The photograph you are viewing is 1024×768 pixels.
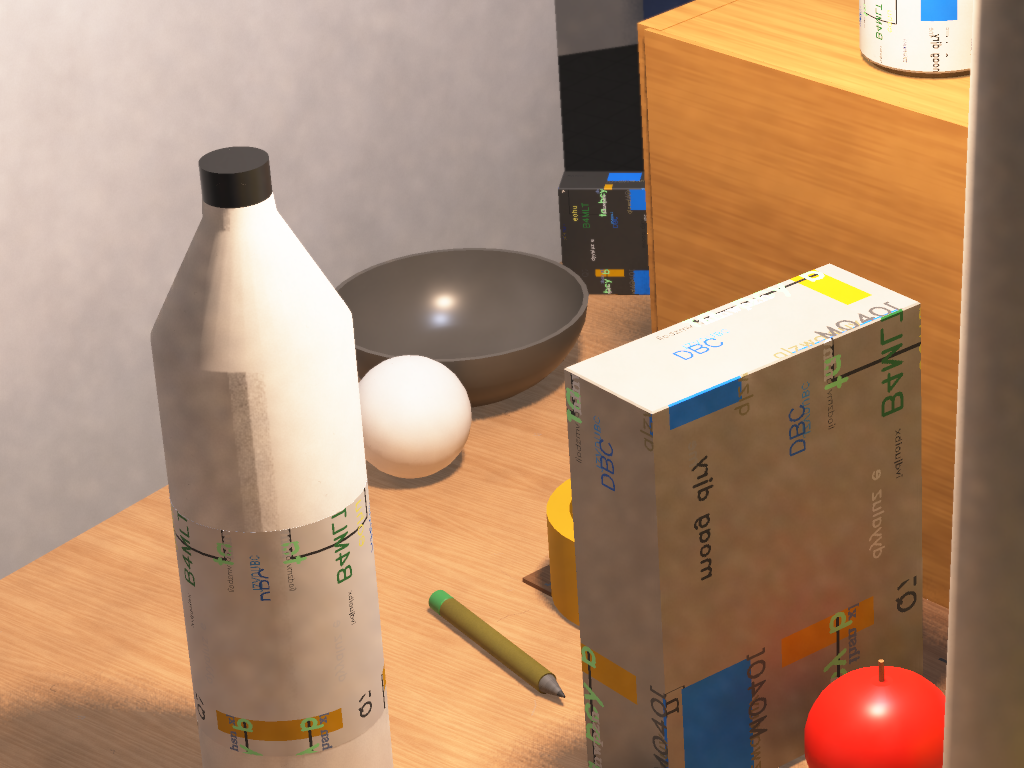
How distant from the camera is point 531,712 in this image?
1.56 m

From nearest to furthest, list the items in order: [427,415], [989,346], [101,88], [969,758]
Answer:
[989,346] → [969,758] → [427,415] → [101,88]

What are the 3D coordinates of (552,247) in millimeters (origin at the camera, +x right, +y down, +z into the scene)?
(28, -93, 2238)

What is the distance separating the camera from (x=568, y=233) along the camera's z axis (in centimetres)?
196.3

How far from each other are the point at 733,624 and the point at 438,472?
369mm

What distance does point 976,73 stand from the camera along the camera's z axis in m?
1.07

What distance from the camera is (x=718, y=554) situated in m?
1.43

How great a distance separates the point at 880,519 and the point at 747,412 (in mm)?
112

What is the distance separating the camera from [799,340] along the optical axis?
1.43m

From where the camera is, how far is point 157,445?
1.97 metres

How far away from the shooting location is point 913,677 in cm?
144.6

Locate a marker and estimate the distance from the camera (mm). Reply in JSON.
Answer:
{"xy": [495, 643], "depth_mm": 1600}

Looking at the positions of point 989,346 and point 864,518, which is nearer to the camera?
point 989,346

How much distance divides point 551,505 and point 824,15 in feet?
0.92

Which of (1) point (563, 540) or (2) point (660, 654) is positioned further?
(1) point (563, 540)

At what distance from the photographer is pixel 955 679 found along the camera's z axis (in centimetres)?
117.1

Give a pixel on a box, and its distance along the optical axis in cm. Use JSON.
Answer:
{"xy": [746, 520], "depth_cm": 143.2}

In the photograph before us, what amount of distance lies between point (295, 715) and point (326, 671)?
25 mm

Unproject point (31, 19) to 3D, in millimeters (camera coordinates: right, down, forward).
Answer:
(-266, -202, 1809)
